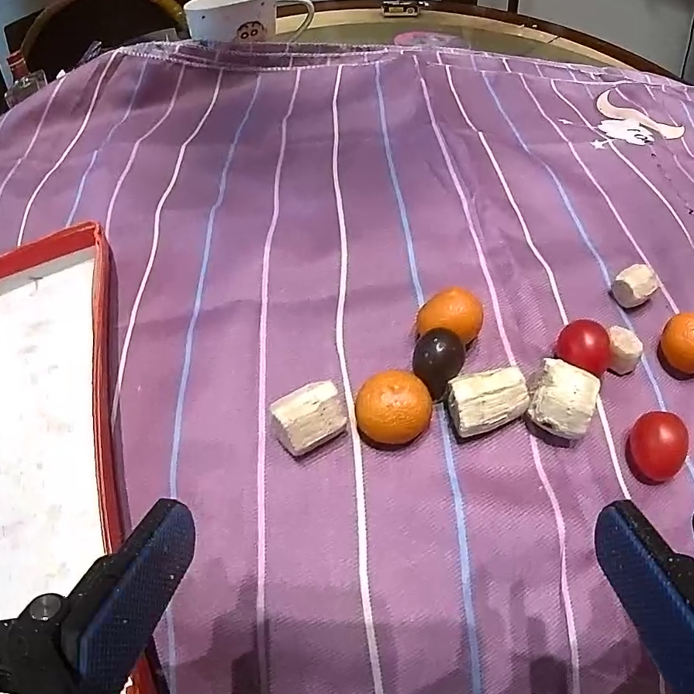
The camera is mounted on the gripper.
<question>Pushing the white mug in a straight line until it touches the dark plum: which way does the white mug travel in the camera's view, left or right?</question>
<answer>right</answer>
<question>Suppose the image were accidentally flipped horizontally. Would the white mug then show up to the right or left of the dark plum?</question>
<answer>right</answer>
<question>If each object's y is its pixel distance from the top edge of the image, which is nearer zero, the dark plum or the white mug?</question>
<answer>the white mug</answer>
